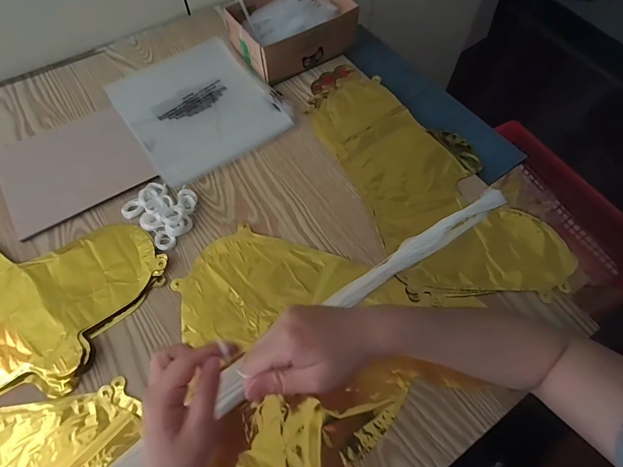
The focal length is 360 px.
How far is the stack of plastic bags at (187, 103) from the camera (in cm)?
55.6
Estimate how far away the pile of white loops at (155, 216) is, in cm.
47.1
